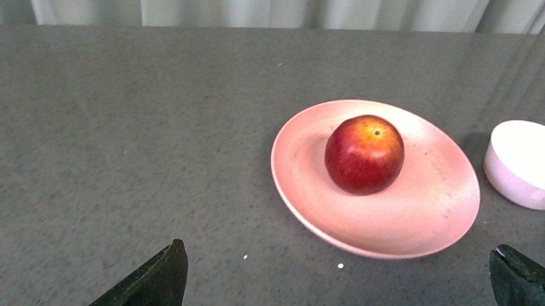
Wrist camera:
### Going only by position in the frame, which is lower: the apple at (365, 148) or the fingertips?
the fingertips

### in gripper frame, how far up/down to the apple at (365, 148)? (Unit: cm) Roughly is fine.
8 down

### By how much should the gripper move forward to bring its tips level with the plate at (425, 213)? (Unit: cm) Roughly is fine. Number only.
24

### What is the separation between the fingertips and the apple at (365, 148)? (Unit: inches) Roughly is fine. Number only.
10

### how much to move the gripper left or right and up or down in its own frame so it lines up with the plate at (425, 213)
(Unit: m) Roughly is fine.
0.12 right, then 0.16 down

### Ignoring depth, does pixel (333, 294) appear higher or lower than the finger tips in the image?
lower

